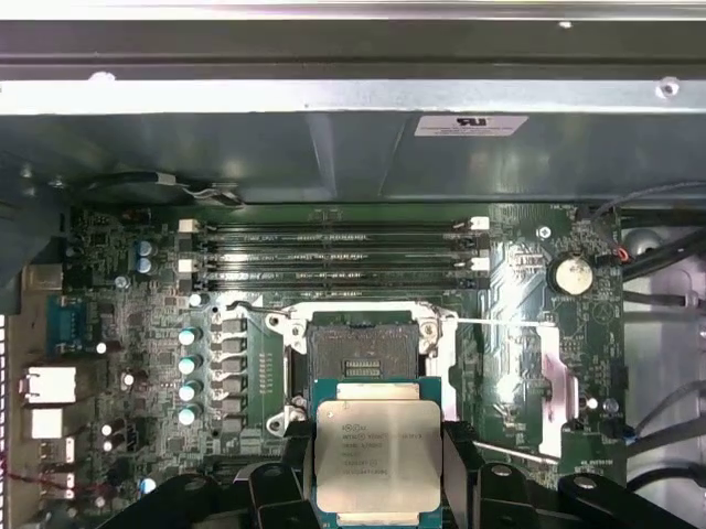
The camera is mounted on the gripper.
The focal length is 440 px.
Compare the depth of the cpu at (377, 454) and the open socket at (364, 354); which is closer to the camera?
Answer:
Going with the cpu.
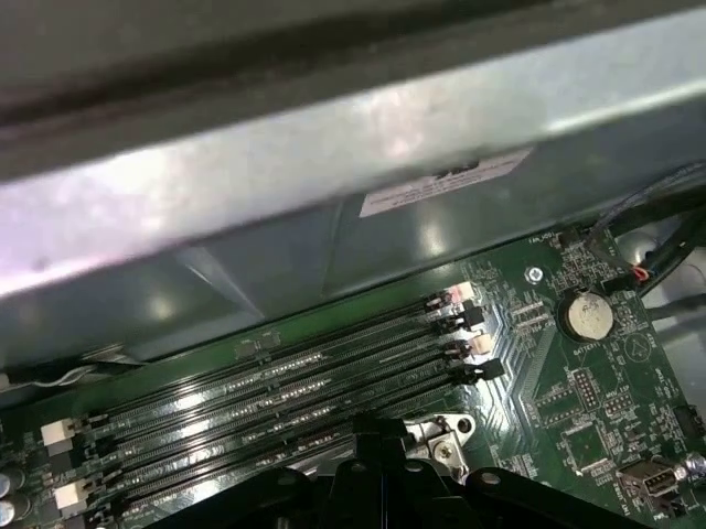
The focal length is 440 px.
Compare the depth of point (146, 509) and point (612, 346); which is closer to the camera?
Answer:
Going with point (146, 509).
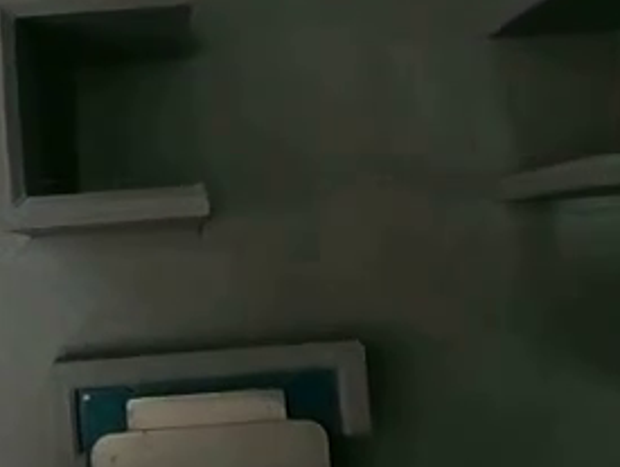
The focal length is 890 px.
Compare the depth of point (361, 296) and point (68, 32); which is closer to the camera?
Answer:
Going with point (68, 32).
